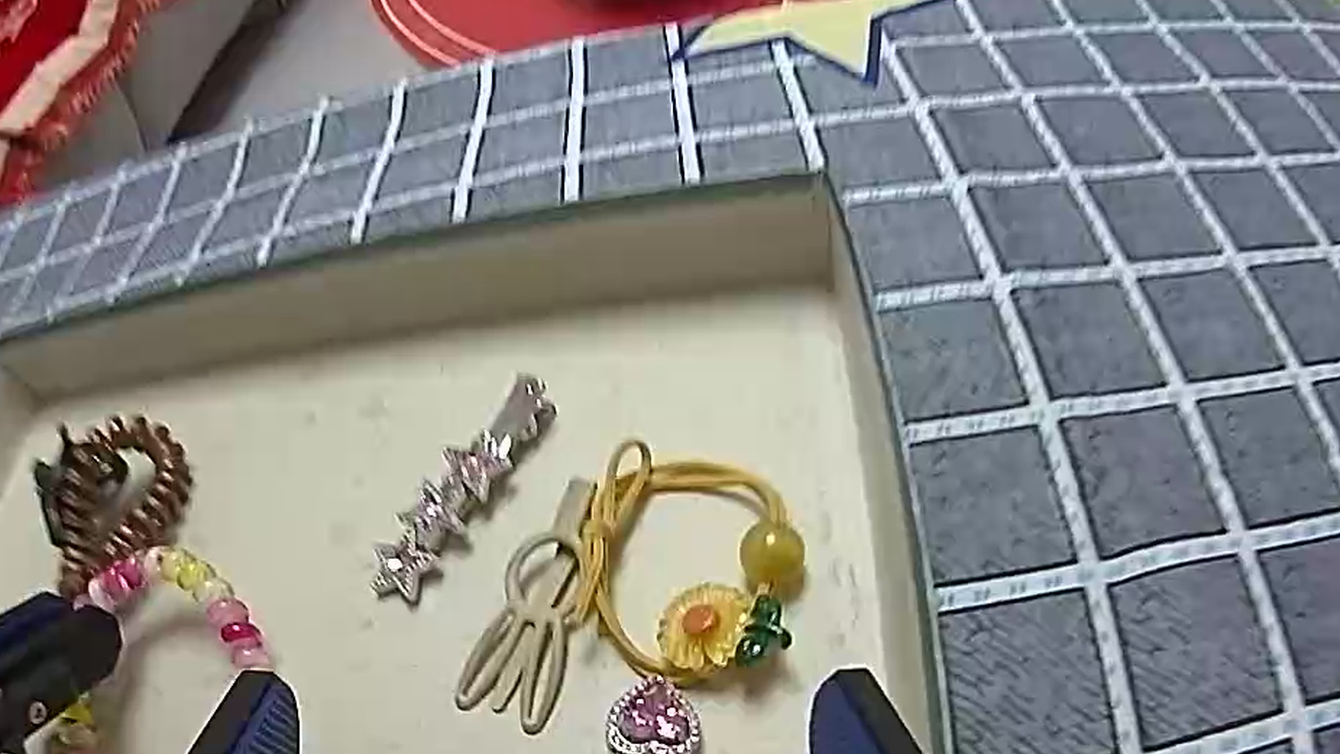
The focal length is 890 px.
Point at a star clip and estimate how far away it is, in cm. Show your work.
Location: (460, 507)
Endpoints: (382, 598), (540, 382)
Size in the image = sqrt((540 - 382)**2 + (598 - 382)**2) = 268 px
Physical size ~ 6.4 cm
Depth = focal length * physical size / size in the image = 890 * 6.4 / 268 = 21.3 cm
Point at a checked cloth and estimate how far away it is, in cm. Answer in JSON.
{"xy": [1298, 484], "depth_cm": 15.3}
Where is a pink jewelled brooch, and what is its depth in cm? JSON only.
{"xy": [656, 746], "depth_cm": 15.9}
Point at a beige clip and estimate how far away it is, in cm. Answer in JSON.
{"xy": [523, 644], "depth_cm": 18.6}
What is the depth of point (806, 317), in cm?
21.9
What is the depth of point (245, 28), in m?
1.951
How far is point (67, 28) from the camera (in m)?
1.136
